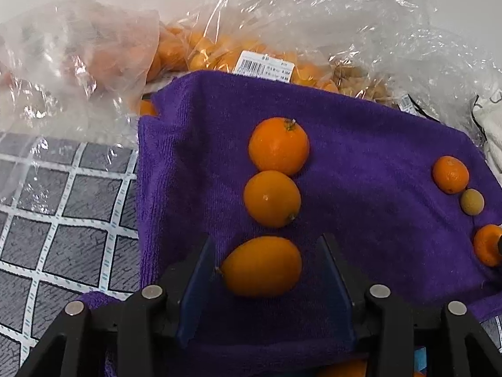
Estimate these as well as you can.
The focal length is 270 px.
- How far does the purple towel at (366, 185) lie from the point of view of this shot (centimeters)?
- Approx. 21.2 cm.
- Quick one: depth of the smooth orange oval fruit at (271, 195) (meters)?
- Approx. 0.150 m.
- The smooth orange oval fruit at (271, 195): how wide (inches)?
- Approx. 1.3 in.
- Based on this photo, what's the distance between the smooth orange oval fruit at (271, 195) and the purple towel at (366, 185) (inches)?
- Approx. 4.0 in.
